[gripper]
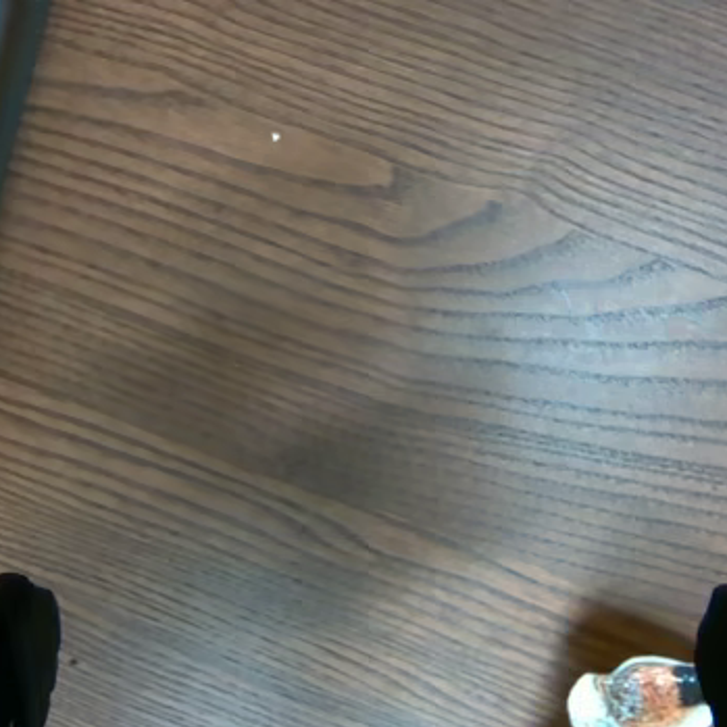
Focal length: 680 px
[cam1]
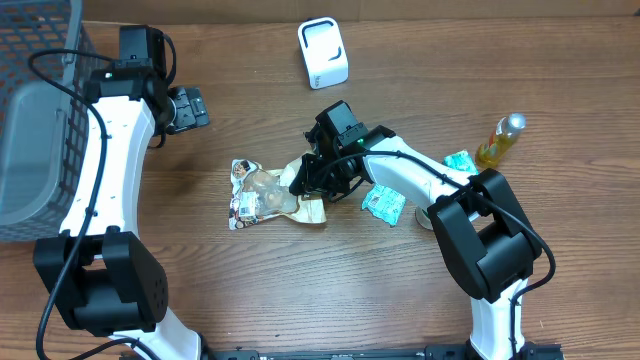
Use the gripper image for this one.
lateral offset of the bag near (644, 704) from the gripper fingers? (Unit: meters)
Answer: 0.100 m right.
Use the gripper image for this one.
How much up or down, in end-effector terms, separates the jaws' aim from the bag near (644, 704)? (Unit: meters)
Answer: 0.141 m down.
